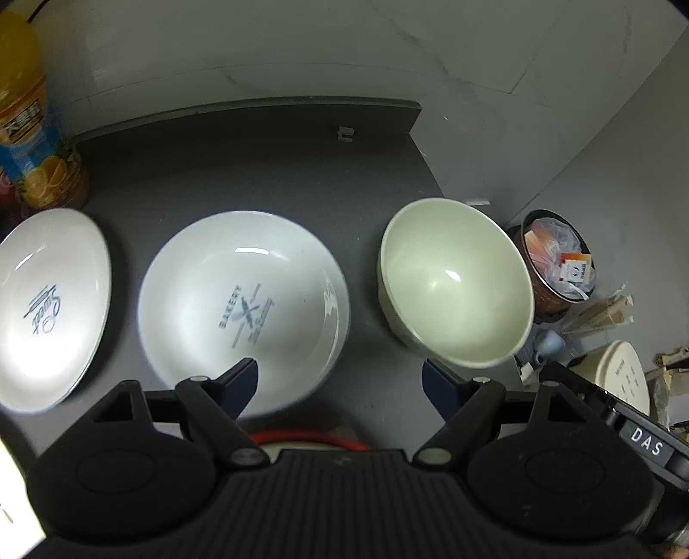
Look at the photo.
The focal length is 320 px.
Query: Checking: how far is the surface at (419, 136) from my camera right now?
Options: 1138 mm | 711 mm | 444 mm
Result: 444 mm
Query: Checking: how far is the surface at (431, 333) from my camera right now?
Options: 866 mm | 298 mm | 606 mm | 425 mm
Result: 298 mm
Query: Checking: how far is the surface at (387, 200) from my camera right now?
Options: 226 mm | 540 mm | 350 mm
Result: 350 mm
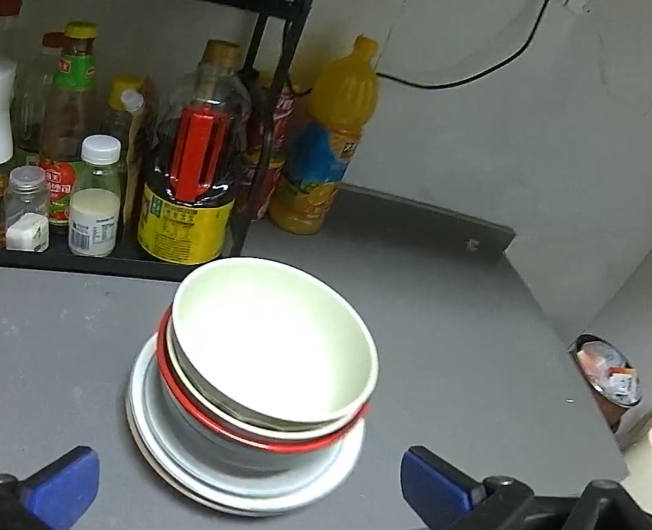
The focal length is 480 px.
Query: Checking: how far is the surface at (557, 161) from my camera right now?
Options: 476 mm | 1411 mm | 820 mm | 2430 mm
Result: 820 mm
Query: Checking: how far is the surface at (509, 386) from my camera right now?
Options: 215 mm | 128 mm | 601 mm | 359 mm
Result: 601 mm
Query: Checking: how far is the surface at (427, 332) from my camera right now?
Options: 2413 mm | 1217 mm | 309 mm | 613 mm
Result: 613 mm
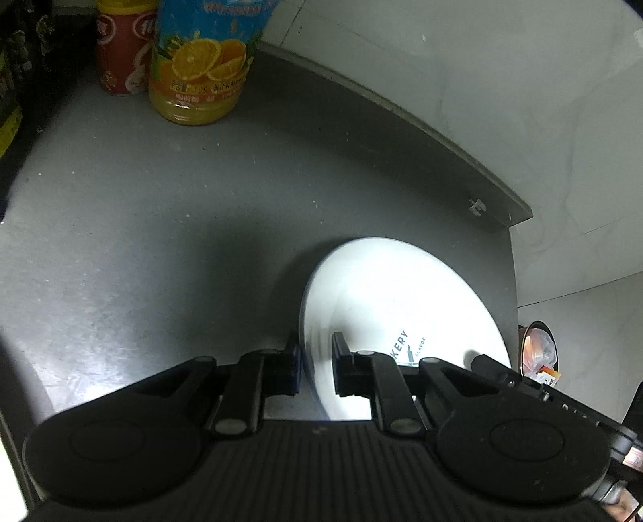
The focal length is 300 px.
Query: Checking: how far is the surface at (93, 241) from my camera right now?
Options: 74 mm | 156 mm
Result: 156 mm
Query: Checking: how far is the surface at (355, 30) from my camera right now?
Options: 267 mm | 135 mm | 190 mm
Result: 190 mm
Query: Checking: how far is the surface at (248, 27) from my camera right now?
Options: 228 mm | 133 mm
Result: 133 mm
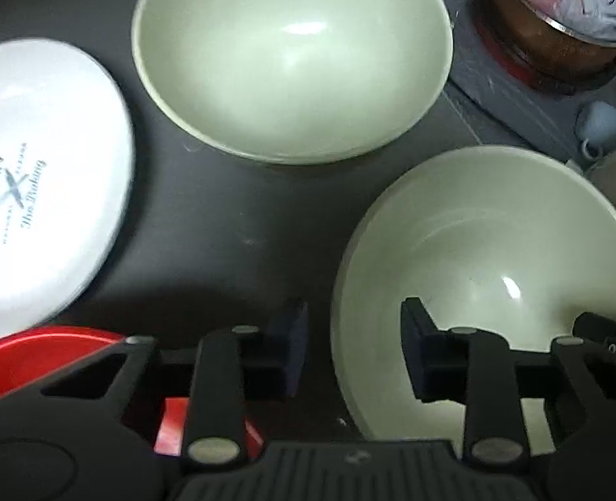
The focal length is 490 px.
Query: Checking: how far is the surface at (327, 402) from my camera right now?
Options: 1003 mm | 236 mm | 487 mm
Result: 236 mm
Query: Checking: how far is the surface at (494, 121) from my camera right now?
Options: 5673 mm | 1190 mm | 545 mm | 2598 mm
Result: 545 mm
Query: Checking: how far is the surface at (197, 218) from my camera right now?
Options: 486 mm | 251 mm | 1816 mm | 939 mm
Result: 251 mm
